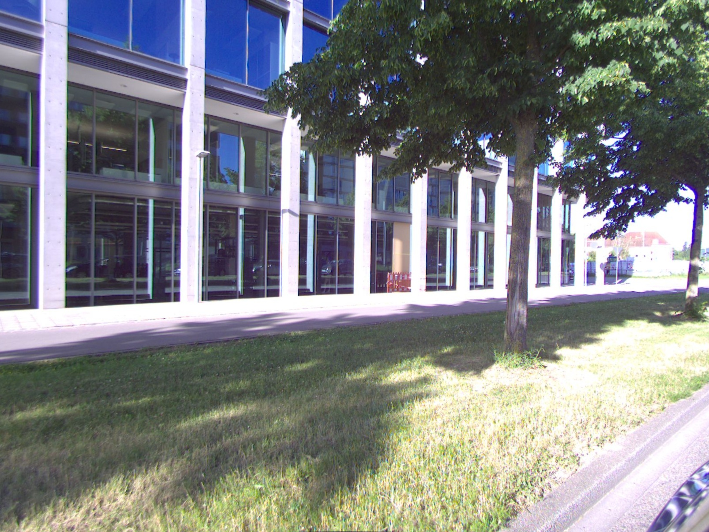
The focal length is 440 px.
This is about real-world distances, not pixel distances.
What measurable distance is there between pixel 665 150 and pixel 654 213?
15.1 feet

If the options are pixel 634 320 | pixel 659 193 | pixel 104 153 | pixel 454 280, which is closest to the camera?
pixel 634 320

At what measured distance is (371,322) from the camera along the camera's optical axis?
1086cm

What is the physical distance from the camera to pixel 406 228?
23.4m

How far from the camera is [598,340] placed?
329 inches

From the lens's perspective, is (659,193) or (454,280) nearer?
(659,193)

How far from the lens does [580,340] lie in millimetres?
8332

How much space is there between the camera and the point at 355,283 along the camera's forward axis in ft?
62.5

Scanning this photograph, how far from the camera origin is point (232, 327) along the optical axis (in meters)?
9.37

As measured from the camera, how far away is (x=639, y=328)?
10.00 meters

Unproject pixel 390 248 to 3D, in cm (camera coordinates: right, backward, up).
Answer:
(182, -2252, 84)

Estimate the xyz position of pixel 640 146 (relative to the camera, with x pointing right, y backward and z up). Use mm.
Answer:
(7411, -11482, 2981)

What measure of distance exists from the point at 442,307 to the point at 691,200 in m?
9.49

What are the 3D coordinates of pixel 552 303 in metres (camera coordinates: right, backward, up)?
(7.56, -16.95, -1.38)

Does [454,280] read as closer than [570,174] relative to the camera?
No

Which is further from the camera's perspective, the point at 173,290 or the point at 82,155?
the point at 82,155

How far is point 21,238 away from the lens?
12649mm

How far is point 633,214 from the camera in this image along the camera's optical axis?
46.1 feet

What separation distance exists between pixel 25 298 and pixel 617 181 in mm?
18975

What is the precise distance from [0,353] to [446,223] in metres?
21.8

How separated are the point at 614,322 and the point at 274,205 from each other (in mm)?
12488

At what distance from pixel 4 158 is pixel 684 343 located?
673 inches

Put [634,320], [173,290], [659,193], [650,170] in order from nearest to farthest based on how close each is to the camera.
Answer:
[634,320] < [650,170] < [659,193] < [173,290]
